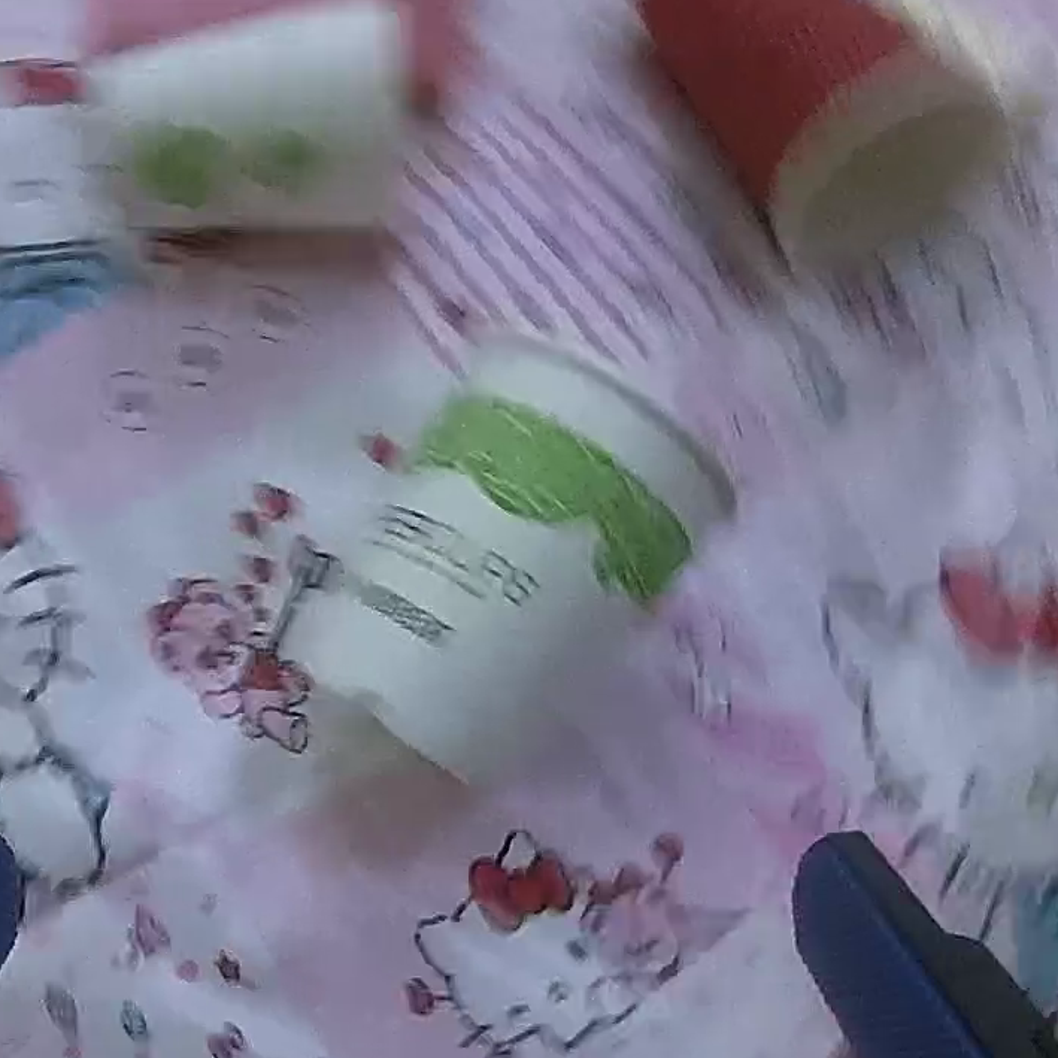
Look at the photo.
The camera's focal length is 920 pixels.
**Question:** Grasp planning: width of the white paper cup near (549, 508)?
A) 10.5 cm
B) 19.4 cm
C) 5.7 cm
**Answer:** C)

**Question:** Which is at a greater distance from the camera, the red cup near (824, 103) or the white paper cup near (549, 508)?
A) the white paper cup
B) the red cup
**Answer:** B)

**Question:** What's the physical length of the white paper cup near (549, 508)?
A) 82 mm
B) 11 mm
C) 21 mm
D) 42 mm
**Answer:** A)

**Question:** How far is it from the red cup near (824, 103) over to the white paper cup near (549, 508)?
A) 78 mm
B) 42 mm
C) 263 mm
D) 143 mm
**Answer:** D)

